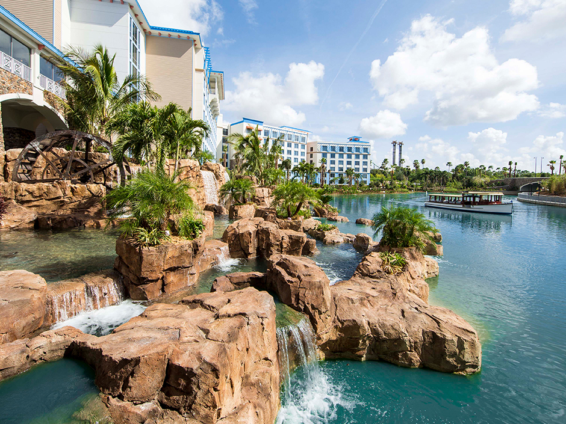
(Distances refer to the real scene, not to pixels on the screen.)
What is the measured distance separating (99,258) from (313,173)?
46.4 m

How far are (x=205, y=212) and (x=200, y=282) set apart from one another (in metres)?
8.87

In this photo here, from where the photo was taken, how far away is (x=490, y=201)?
40.1 m

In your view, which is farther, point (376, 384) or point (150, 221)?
point (150, 221)

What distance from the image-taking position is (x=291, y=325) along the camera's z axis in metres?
6.51

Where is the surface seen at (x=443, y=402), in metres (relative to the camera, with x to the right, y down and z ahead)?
(3.34, 3.97, 5.91)

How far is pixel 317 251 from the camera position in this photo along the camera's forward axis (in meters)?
15.3

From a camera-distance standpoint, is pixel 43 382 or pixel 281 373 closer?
pixel 43 382

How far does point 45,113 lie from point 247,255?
2240 centimetres

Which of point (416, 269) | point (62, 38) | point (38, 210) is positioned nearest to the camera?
point (416, 269)

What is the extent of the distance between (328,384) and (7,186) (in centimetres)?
1928

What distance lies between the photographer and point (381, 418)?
5.50 m

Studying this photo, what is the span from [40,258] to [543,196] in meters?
76.7

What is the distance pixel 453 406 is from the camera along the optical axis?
5852 millimetres

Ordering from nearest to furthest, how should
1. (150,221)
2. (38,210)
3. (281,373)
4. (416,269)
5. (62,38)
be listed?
(281,373), (150,221), (416,269), (38,210), (62,38)

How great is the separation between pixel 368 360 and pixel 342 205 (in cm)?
4181

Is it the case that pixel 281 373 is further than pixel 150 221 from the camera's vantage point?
No

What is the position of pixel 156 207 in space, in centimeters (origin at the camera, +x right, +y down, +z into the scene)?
(-366, -12, 827)

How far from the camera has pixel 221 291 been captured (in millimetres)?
7051

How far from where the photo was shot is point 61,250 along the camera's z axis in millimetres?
10773

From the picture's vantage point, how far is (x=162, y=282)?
816 cm

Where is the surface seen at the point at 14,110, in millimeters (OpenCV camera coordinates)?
(-22616, -8560, 23938)

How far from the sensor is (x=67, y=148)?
21.0 metres
